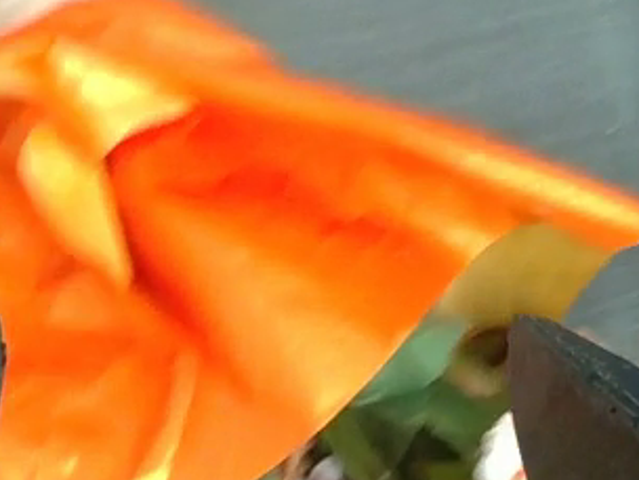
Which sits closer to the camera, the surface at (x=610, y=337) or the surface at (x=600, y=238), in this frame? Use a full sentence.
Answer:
Checking the surface at (x=610, y=337) against the surface at (x=600, y=238), the one with less depth is the surface at (x=600, y=238).
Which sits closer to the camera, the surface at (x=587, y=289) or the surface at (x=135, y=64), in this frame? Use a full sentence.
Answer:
Checking the surface at (x=587, y=289) against the surface at (x=135, y=64), the one with less depth is the surface at (x=135, y=64).
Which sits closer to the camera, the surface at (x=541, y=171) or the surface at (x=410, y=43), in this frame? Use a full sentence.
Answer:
Checking the surface at (x=541, y=171) against the surface at (x=410, y=43), the one with less depth is the surface at (x=541, y=171).
